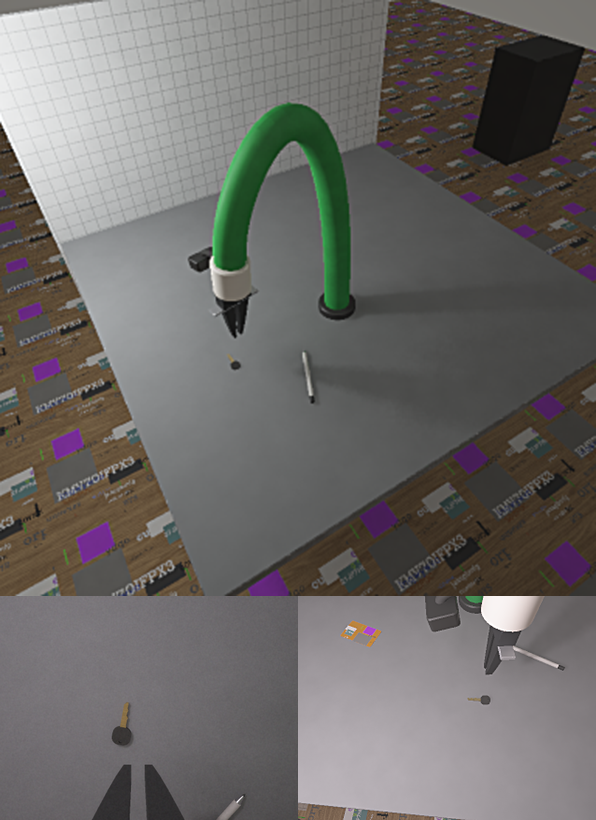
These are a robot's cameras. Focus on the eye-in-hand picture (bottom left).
- depth reading for the key at pixel (122, 729): 23.2 cm
- d(the key at pixel (122, 729), the surface at (48, 777)): 10.7 cm
- depth to the surface at (138, 817): 26.0 cm
- the surface at (136, 690) to the surface at (146, 659) straight line: 3.3 cm
- camera-to-surface at (40, 800) distance: 25.1 cm
